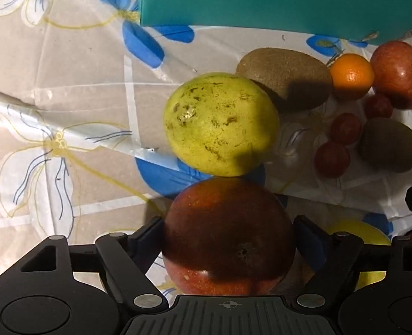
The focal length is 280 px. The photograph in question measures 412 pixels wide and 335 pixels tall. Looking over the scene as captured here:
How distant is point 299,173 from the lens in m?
0.19

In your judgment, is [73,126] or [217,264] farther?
[73,126]

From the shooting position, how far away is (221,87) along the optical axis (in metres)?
0.13

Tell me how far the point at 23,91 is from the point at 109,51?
2.82 inches

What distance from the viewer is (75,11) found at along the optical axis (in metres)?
0.18

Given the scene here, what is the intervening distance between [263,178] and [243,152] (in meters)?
0.06

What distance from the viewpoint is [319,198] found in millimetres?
191

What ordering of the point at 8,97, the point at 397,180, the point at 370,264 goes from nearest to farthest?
the point at 370,264, the point at 8,97, the point at 397,180

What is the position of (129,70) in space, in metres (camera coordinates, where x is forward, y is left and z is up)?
(0.183, 0.055, 0.068)

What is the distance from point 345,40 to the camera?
0.785 feet

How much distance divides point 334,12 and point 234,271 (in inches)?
8.64

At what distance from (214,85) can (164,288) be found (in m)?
0.12

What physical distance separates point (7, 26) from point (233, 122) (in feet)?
0.70

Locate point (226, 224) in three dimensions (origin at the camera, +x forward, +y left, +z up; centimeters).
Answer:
(11.3, -0.8, -2.4)

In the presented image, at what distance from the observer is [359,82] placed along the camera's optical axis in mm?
186

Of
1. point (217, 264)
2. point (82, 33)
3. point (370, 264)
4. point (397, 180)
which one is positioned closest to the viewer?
point (370, 264)

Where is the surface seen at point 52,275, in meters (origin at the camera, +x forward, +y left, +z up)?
(0.069, 0.046, -0.032)

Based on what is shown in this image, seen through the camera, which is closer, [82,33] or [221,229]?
[221,229]

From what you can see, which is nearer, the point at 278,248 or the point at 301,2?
the point at 278,248

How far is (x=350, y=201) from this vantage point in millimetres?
197

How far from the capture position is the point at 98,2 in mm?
184

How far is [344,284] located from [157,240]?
0.08 metres

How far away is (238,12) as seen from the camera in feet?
0.63
